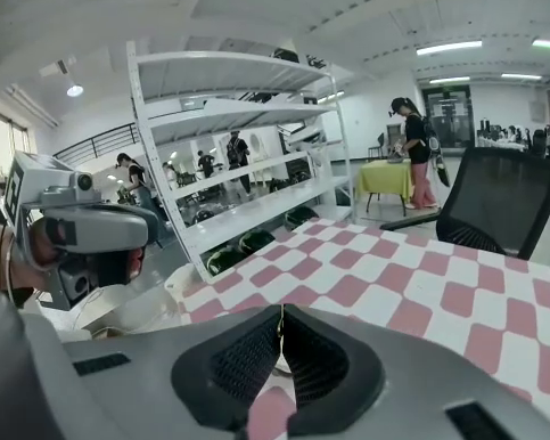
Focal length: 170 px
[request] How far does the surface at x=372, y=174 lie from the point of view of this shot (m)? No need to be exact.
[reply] About 2.04 m
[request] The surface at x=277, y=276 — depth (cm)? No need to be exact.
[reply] About 45 cm
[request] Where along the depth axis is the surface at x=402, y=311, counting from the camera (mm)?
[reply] About 244 mm
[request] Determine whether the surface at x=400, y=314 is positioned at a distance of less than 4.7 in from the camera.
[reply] Nope
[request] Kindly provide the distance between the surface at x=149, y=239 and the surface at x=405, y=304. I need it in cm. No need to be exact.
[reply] About 40 cm
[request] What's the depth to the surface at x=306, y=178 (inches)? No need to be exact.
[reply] About 100 in
